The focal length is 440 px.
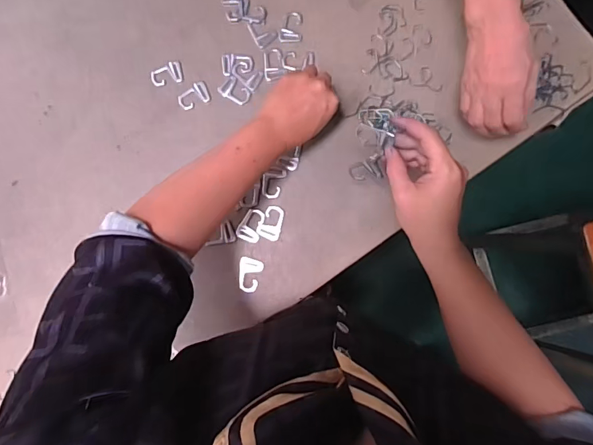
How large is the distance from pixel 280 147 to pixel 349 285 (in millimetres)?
974

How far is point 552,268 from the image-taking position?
4.464 feet

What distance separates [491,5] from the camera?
0.49m

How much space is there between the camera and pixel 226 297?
574 mm

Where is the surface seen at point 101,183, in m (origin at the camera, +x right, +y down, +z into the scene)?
(-0.268, -0.054, 0.591)

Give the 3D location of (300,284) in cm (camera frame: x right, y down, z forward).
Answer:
(0.4, 8.0, 57.4)

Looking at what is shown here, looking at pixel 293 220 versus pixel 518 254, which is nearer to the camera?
pixel 293 220

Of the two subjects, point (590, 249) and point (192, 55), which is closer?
point (192, 55)

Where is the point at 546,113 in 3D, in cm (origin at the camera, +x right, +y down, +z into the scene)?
(32.4, -14.1, 59.2)

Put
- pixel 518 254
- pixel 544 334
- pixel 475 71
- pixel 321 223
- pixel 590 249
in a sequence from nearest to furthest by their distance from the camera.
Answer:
pixel 475 71, pixel 321 223, pixel 590 249, pixel 544 334, pixel 518 254

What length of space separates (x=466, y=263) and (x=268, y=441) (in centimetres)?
25.7

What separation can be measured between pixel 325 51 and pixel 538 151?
3.890ft

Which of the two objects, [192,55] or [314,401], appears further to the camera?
[192,55]

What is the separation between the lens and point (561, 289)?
1.35m

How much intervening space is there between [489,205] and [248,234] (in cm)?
125.1

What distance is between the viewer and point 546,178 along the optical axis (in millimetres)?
1520

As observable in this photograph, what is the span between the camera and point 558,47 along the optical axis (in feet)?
1.96

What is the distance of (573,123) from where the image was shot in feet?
4.72

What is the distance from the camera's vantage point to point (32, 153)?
23.45 inches

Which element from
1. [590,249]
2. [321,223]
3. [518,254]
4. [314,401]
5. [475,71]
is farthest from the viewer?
[518,254]

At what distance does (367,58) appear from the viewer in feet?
1.94

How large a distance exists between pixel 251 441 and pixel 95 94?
0.53m
